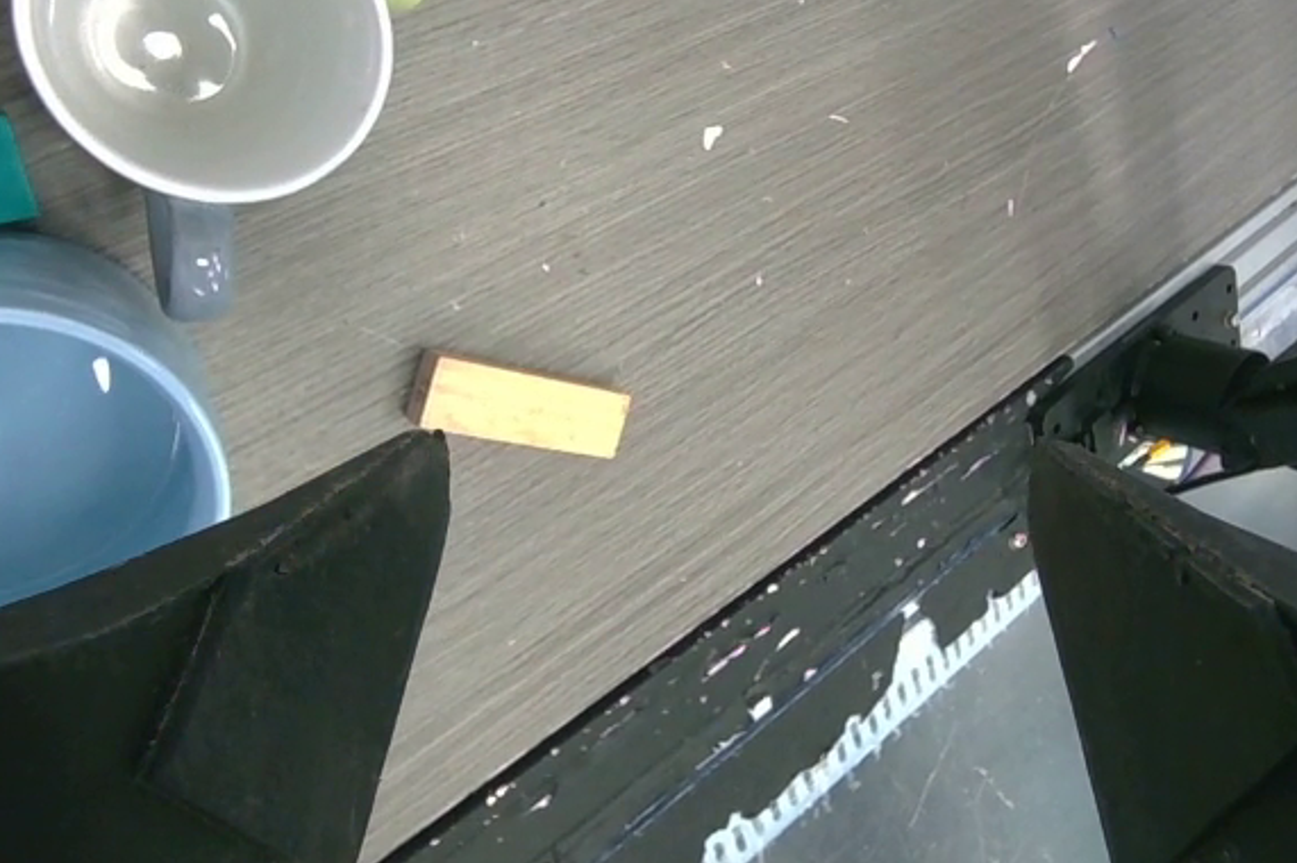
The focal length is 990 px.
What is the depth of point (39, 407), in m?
0.257
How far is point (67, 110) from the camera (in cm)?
18.5
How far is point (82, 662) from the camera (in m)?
0.067
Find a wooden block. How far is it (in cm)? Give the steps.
Position in the image: (473, 400)
Edges: (414, 387), (621, 431)
Apparent size = sqrt((621 - 414)^2 + (431 - 387)^2) = 212 px
Physical size ≈ 7.6 cm
Depth = focal length * physical size / apparent size = 990 * 7.6 / 212 = 35.5 cm
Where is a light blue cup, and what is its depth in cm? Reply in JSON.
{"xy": [5, 453], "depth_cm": 25.5}
